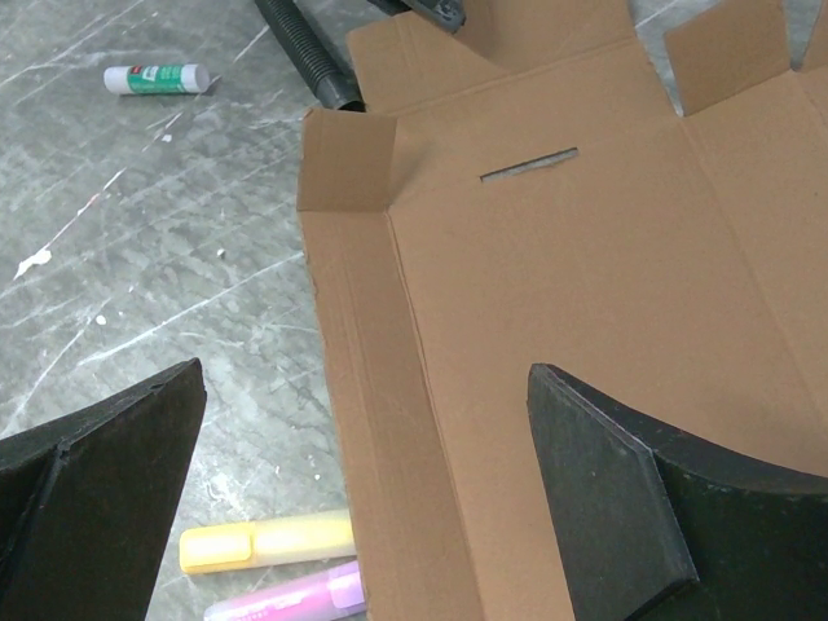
**Question:** Which way should a wrist camera swing, right or left, to re-center its view from the black ribbed plastic hose at pixel [333, 87] to the green-and-white glue stick at pixel [145, 78]?
**Answer:** left

**Question:** If this photo were mirrored horizontally, which would appear on the left, the green-and-white glue stick at pixel [145, 78] or the purple highlighter at pixel [325, 595]?
**Answer:** the purple highlighter

**Question:** If you convert top-origin pixel y to y-up coordinates using y' = height - y, which has the smaller y', the yellow highlighter at pixel [305, 537] or the green-and-white glue stick at pixel [145, 78]?
**Answer:** the yellow highlighter

**Question:** Suppose the gripper picks items starting from the bottom of the frame and working up. Which of the black ribbed plastic hose at pixel [333, 87] or the purple highlighter at pixel [325, 595] does it pick second?
**Answer:** the black ribbed plastic hose

